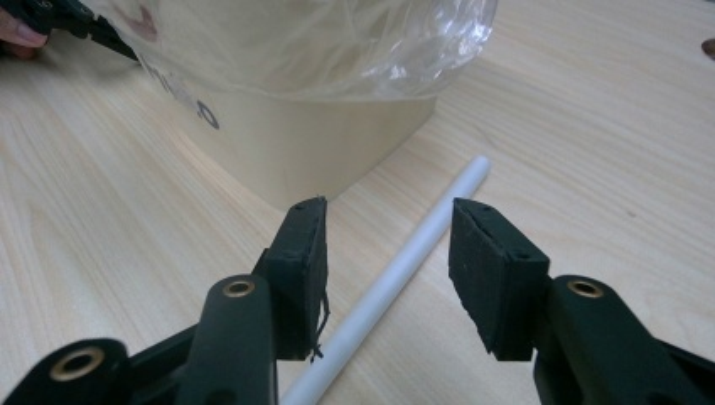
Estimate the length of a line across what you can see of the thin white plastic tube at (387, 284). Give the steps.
Real size ~ 1.2 cm
Edges: (378, 277), (399, 294)
Size in the image = sqrt((399 - 378)**2 + (294 - 277)**2) = 27 px
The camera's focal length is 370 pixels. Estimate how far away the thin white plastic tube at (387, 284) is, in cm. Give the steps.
Distance from the camera = focal length * real size / size in the image = 370 * 1.2 / 27 = 16.4 cm
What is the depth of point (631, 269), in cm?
17.7
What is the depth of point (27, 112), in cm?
25.2
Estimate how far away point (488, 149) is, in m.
0.227
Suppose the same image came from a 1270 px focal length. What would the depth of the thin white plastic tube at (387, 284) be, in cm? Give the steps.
Distance from the camera = focal length * real size / size in the image = 1270 * 1.2 / 27 = 56.4 cm
